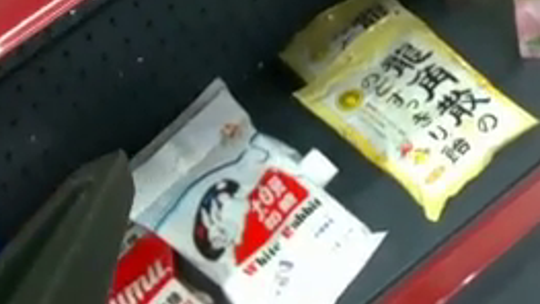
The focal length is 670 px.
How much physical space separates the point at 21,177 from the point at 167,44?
0.598 ft

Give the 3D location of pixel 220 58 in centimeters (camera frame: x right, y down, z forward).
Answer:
(-4.7, -9.0, 69.7)

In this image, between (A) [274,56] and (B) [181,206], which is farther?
(A) [274,56]

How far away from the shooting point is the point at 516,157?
57.3cm

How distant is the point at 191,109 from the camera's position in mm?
703

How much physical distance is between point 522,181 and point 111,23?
38.0 cm

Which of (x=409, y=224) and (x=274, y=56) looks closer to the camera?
(x=409, y=224)

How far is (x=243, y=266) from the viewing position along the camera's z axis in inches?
22.15

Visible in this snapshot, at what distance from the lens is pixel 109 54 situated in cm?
63.7

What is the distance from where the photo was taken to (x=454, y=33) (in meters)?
0.667

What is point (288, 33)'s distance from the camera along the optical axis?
72.2cm

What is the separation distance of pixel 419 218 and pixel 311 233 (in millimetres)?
93

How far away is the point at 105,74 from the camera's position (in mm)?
645

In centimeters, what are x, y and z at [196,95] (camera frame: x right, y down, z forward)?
(-7.2, -5.5, 70.7)

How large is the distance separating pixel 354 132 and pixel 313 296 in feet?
0.516

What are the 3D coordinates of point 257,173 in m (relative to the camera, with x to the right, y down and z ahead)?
(-0.009, 0.020, 0.598)

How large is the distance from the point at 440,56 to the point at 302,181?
178 millimetres

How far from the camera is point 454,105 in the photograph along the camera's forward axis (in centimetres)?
59.6

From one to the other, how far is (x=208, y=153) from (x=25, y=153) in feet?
0.549

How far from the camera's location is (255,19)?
0.692 m
